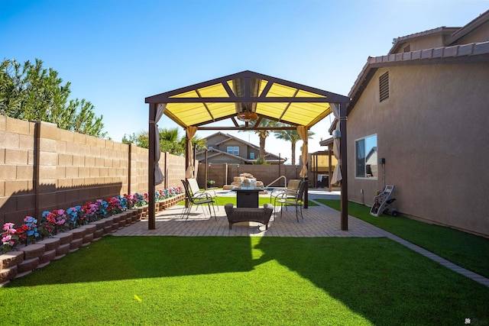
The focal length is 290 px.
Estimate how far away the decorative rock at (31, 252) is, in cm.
339.6
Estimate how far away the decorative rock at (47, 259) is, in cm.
356.4
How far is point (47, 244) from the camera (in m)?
3.716
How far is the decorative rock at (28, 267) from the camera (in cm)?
325.4
